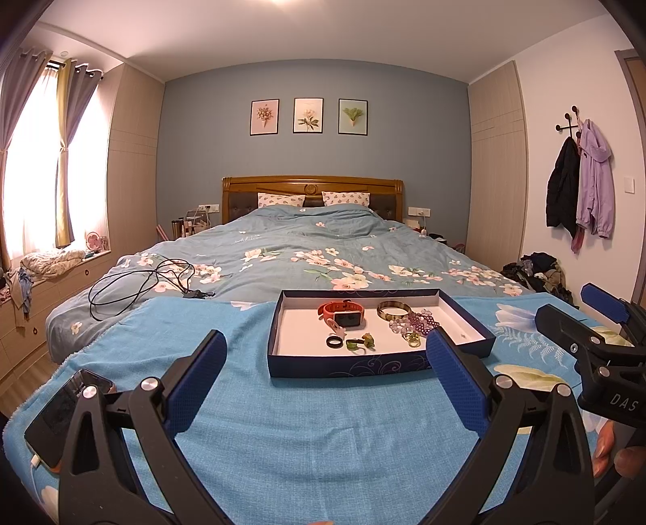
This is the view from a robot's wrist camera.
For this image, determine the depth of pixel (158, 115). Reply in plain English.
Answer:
Looks like 205 cm.
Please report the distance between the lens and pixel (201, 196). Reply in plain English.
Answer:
About 238 cm from the camera.
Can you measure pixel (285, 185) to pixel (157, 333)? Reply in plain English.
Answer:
It comes to 216 cm.
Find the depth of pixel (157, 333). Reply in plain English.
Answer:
It's 30 cm away.
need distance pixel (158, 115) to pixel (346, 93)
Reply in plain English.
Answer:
That's roughly 218 cm.
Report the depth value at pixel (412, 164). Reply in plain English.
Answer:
The depth is 233 cm.
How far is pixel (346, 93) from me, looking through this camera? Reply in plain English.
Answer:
213 cm.
